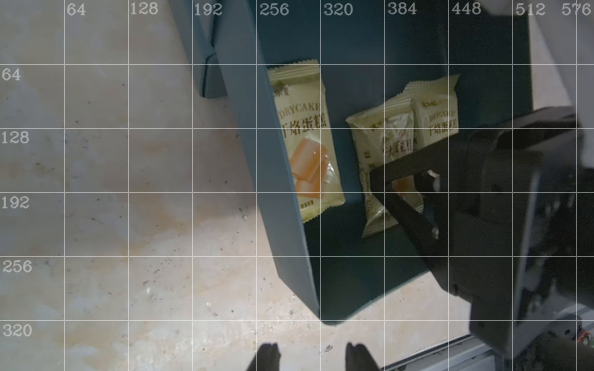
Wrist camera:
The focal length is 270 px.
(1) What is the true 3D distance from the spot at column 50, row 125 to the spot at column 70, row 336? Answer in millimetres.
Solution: 134 mm
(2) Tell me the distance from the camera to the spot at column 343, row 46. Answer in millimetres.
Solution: 170 mm
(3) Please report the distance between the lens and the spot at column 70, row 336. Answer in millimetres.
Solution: 178 mm
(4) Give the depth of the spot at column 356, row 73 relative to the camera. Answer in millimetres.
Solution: 173 mm
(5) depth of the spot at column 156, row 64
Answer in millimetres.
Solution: 208 mm
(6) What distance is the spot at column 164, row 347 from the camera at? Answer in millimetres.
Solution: 199 mm
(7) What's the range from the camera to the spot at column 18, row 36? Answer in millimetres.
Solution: 179 mm
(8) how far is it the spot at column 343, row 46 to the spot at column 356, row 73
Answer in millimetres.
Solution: 18 mm
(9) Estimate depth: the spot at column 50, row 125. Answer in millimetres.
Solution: 182 mm
